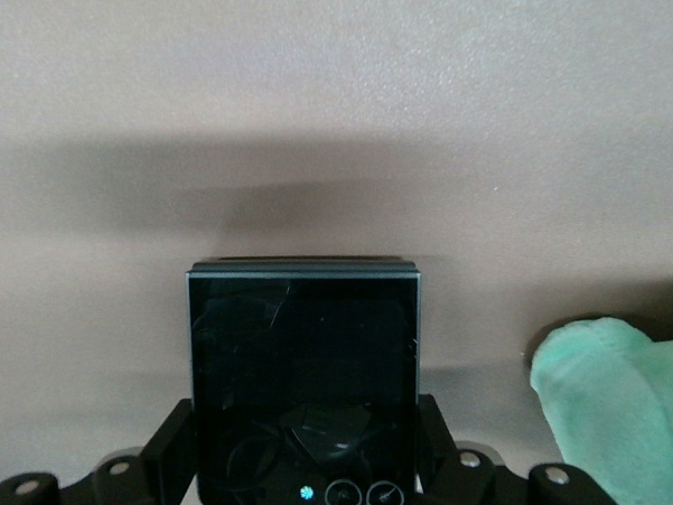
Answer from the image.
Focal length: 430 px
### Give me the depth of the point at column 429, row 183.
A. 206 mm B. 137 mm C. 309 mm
B

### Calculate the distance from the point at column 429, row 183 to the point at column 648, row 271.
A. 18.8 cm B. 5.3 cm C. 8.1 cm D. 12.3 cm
C

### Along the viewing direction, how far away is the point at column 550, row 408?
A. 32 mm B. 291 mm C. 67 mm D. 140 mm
D

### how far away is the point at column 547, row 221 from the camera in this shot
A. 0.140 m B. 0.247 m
A

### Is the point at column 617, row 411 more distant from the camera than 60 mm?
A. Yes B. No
A

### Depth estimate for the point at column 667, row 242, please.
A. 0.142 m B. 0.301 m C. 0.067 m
A

